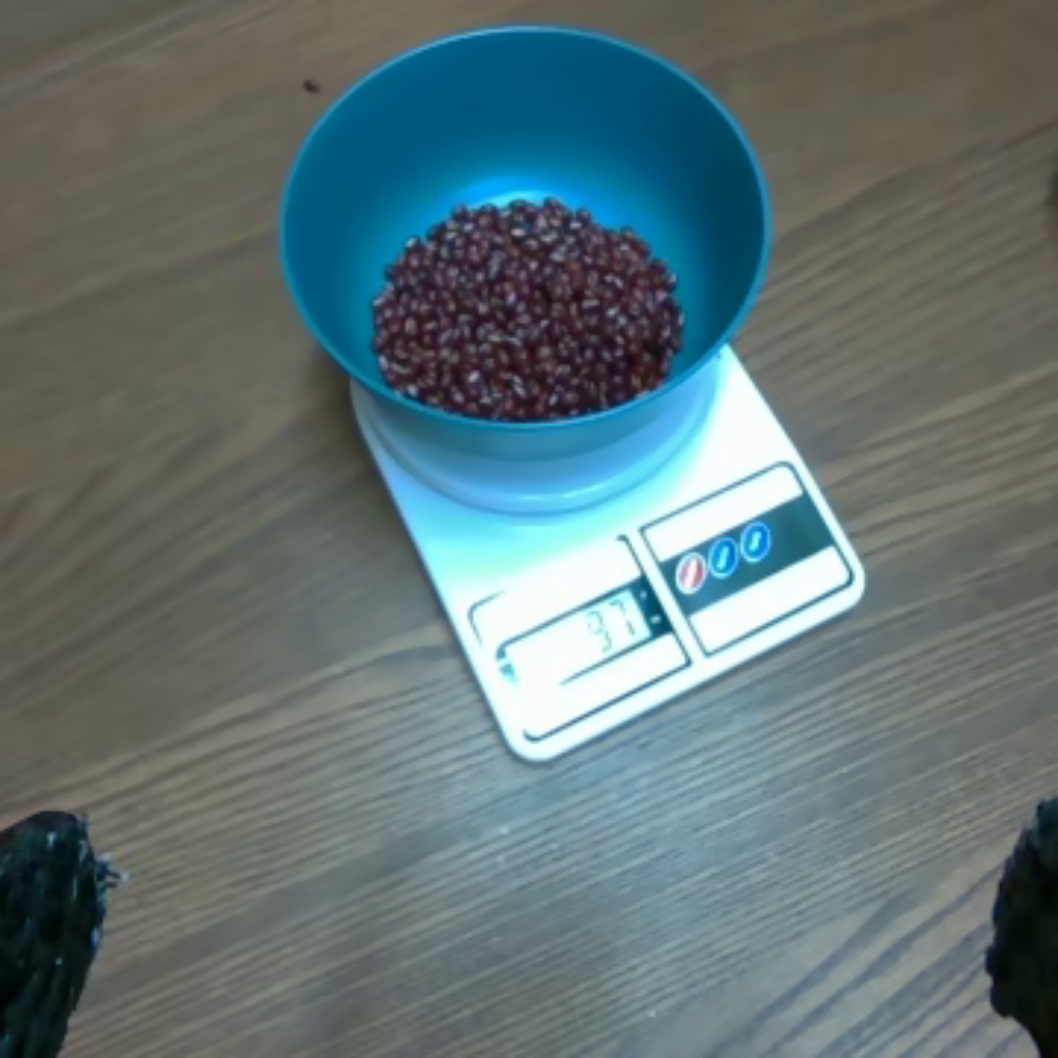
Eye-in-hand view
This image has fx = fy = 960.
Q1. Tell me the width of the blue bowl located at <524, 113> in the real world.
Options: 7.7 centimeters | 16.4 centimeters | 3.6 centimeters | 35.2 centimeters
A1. 16.4 centimeters

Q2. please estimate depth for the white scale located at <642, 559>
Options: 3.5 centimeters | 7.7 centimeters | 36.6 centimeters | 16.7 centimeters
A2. 36.6 centimeters

